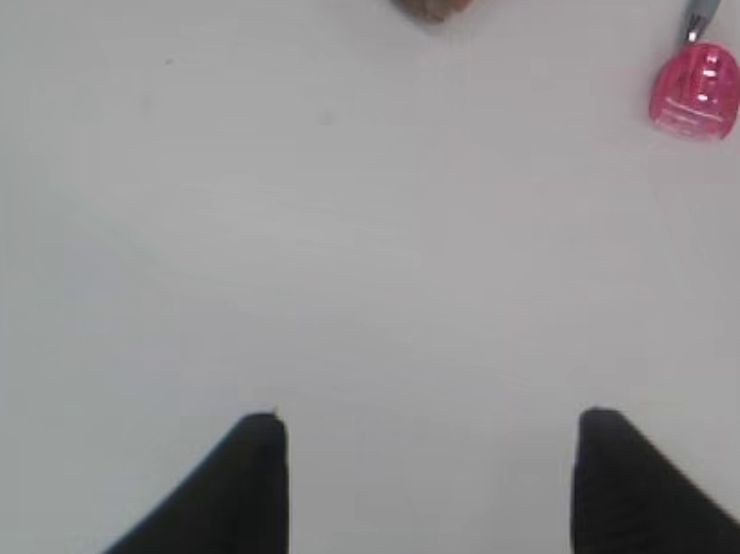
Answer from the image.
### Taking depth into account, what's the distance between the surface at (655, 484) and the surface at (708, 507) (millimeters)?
Best guess: 6 mm.

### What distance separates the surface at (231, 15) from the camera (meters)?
Close to 0.407 m.

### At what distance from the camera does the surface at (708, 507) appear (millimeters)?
The depth is 91 mm.

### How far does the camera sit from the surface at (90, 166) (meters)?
About 0.406 m from the camera.

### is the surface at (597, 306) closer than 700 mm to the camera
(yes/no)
yes

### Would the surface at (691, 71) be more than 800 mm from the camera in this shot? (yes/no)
no

